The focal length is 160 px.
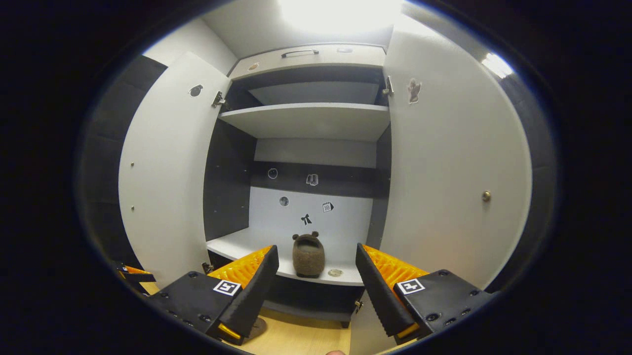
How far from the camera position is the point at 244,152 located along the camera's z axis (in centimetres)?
56.3

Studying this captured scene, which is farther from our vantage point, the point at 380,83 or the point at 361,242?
the point at 361,242

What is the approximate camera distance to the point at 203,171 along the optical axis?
36.3 cm

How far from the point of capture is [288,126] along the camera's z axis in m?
0.478

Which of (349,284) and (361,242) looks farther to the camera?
(361,242)

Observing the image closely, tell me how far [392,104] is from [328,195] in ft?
1.362

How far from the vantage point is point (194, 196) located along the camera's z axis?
0.331 metres

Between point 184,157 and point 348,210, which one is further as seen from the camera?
point 348,210

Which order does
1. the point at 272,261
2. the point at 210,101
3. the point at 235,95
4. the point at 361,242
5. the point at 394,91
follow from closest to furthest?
the point at 272,261 < the point at 394,91 < the point at 210,101 < the point at 235,95 < the point at 361,242

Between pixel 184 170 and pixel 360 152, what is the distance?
1.915 feet

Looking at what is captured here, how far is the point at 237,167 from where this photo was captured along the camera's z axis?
0.536 m

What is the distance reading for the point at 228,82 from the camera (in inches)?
14.08

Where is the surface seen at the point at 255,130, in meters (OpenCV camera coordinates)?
(-0.224, -0.210, 0.523)

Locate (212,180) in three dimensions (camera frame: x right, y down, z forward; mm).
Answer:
(-315, 0, 404)

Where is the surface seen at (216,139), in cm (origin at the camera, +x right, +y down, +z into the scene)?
(-30.5, -14.2, 39.9)

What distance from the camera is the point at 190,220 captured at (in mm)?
312

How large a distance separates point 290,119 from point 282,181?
0.947 ft

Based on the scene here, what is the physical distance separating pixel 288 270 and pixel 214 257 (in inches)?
9.96

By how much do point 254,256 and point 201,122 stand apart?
1.359ft

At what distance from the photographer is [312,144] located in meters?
0.612

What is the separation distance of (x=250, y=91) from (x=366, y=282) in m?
0.664

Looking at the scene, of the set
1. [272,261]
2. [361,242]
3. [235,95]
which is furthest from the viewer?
[361,242]

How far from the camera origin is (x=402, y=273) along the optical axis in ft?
0.266
